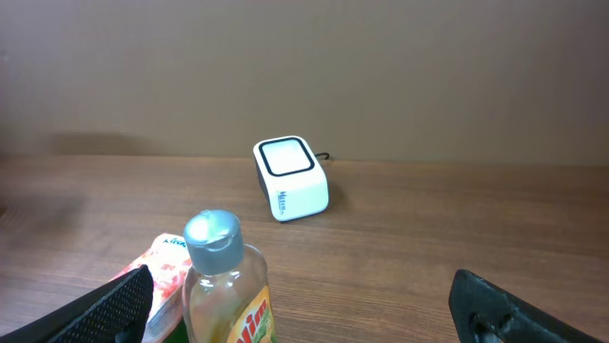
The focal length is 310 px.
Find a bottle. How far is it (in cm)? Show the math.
Position in the image: (225, 291)
Endpoints: (185, 282), (266, 273)
Span in pixels = √((266 - 185)² + (282 - 273)²) = 81 px
Real span ≈ 4.9 cm
Depth = focal length · real span / span in pixels = 310 · 4.9 / 81 = 18.8 cm
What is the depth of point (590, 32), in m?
0.457
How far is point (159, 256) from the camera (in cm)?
22.9
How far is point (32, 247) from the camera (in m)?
0.441
